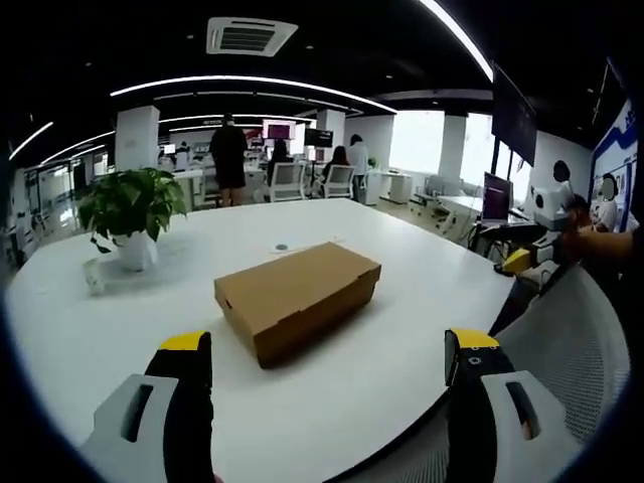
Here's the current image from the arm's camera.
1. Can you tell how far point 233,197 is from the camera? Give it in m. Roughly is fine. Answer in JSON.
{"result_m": 2.72}
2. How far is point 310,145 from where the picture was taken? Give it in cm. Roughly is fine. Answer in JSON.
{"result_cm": 381}
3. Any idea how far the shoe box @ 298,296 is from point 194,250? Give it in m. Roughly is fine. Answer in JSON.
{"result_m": 0.49}
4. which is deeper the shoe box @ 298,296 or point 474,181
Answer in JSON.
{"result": "point 474,181"}
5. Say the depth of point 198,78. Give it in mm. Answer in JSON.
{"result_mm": 2438}
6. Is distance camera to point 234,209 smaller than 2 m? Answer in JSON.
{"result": true}
